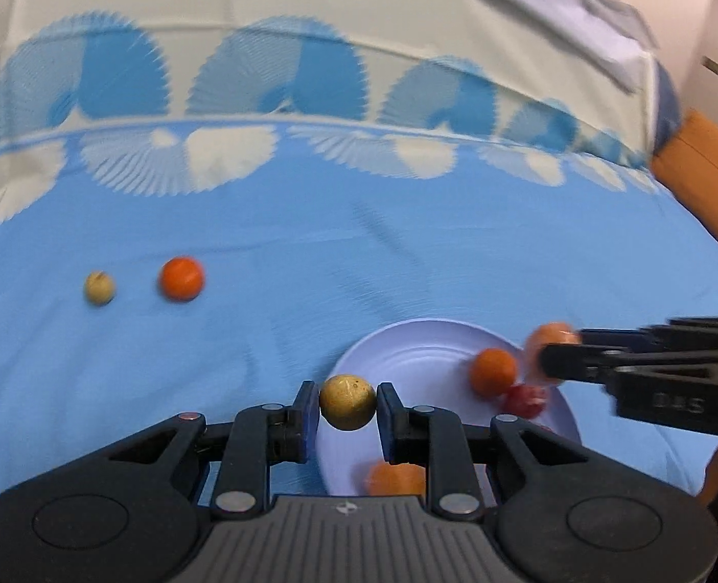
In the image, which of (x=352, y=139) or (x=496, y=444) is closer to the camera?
(x=496, y=444)

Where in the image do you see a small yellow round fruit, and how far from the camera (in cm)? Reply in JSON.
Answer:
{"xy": [348, 403], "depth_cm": 13.6}

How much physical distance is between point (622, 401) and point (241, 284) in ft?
0.94

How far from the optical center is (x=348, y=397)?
0.14m

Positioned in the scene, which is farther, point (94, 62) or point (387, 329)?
point (94, 62)

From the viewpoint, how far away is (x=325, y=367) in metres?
0.28

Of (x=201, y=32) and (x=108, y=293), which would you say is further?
(x=201, y=32)

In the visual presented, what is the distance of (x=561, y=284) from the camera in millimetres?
416

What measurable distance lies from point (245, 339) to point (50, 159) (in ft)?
1.29

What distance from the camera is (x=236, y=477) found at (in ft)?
0.21

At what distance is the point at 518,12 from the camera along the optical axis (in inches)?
21.69

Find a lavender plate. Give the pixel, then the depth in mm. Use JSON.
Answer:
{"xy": [412, 339], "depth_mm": 289}

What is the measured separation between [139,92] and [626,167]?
1.30 meters

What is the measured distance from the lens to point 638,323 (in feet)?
1.30

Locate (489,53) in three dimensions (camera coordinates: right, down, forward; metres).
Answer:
(0.251, -0.453, 0.588)

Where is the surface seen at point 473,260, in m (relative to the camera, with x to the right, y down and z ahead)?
(0.126, -0.034, 0.404)

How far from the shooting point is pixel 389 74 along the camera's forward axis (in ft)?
1.79

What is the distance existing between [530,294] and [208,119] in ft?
1.55

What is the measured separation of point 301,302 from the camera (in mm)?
316

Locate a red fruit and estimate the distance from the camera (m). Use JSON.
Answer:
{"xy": [527, 400], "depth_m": 0.254}
